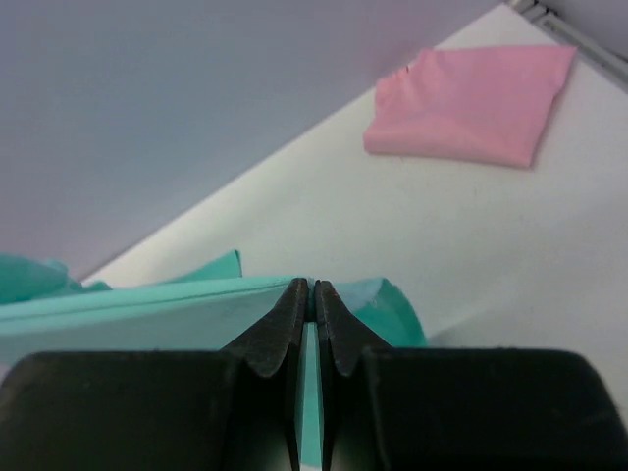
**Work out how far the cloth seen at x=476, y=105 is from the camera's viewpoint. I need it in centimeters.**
~50.7 centimeters

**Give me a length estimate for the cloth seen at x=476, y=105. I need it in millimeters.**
~262 millimeters

